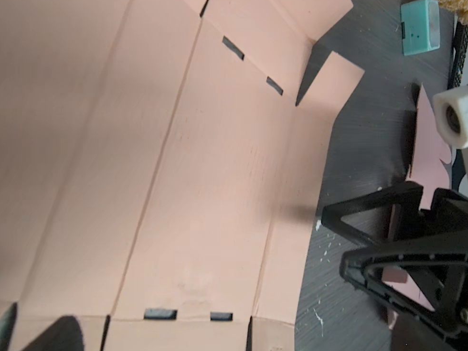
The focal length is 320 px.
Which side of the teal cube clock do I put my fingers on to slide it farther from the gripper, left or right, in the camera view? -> Left.
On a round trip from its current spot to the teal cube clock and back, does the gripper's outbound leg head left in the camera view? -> No.
